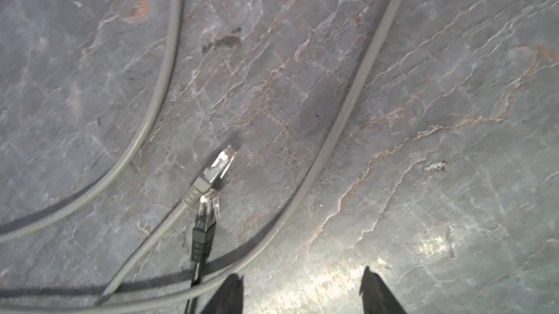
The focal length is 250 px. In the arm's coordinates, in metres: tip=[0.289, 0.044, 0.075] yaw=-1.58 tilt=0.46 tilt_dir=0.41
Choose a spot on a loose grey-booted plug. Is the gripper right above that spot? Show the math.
Loose grey-booted plug: at (216, 170)
Going straight down, the gripper lands at: (319, 224)
Offset right in the picture ≈ -0.058 m
Offset up in the picture ≈ 0.032 m
Picture right, in the arm's axes = (cos(yaw), sin(yaw)) = (cos(-1.58), sin(-1.58)) = (-0.009, -1.000)
Picture up, in the arm's axes = (-sin(yaw), cos(yaw)) = (1.000, -0.009)
Move = offset right × picture right + offset up × picture up = -0.058 × (-0.009, -1.000) + 0.032 × (1.000, -0.009) = (0.033, 0.058) m
New position = tip + move = (0.289, 0.044) + (0.033, 0.058) = (0.322, 0.102) m
Distance to move = √(0.033² + 0.058²) = 0.067 m
Lined up (within 0.02 m)? 0.067 ≥ 0.02, so no
